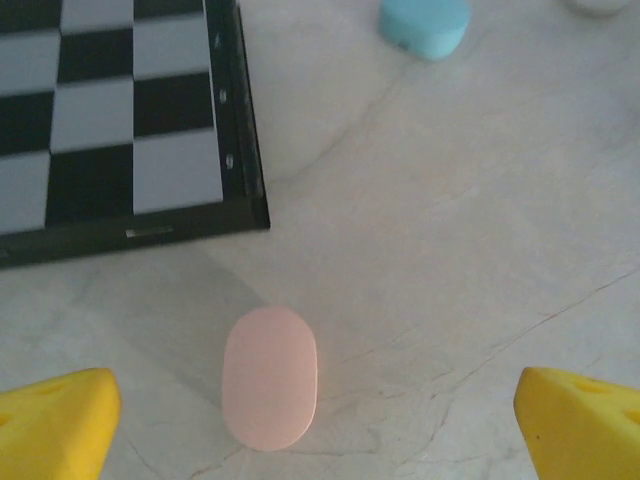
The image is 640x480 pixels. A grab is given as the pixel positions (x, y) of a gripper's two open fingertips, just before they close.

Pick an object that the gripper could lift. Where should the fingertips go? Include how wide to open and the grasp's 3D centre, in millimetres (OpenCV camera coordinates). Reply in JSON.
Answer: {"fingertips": [[208, 376], [339, 377]], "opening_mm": 62, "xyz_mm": [-19, 64, 184]}

